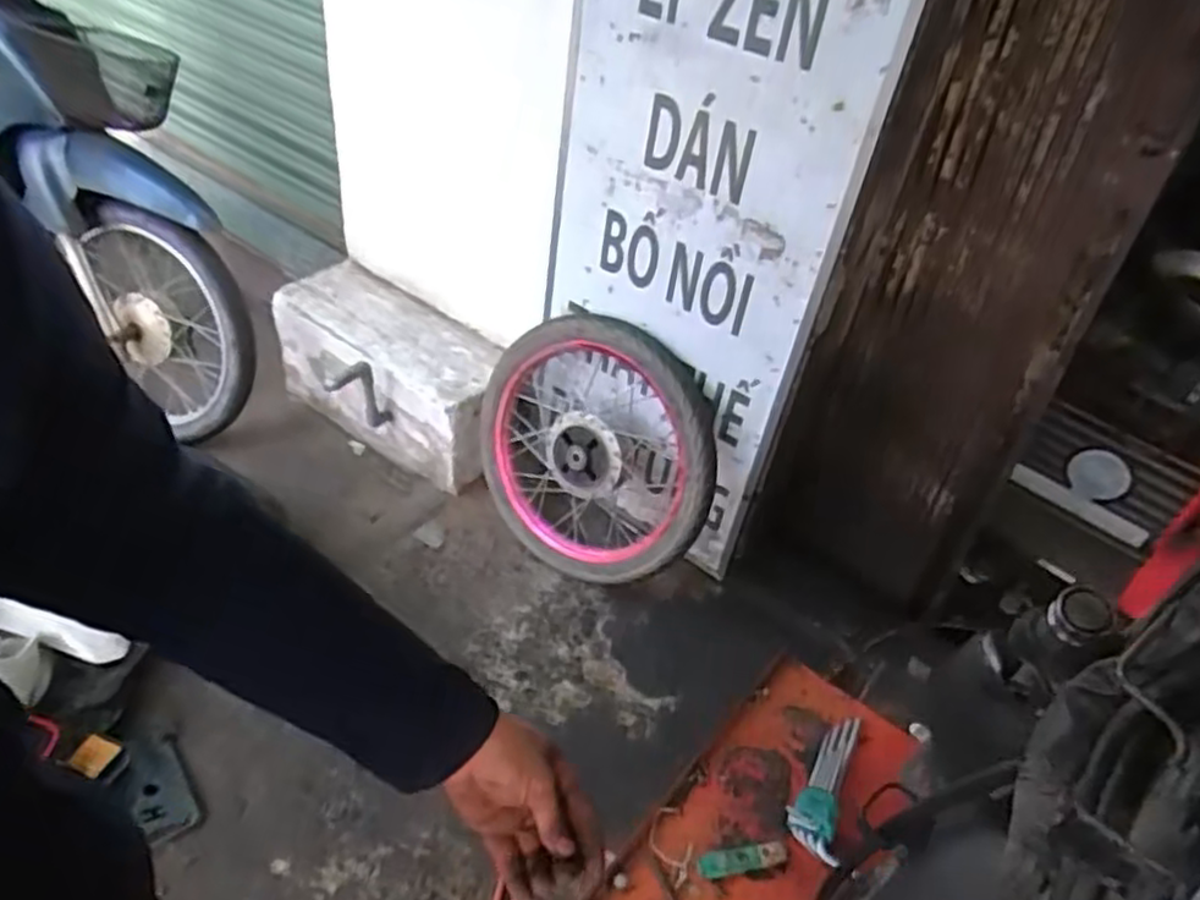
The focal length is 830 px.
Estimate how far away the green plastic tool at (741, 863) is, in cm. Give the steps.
Opposite edges: (695, 868), (787, 852)
Actual size parallel to the image plane ≈ 10.5 cm
Size in the image = √((787 - 695)² + (868 - 852)²) = 93 px
Depth = focal length × actual size / size in the image = 830 × 10.5 / 93 = 93.7 cm
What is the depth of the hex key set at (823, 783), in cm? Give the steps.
Opposite edges: (850, 717), (826, 865)
Actual size parallel to the image plane ≈ 18.3 cm
Size in the image = √((850 - 826)² + (865 - 717)²) = 150 px
Depth = focal length × actual size / size in the image = 830 × 18.3 / 150 = 101.3 cm
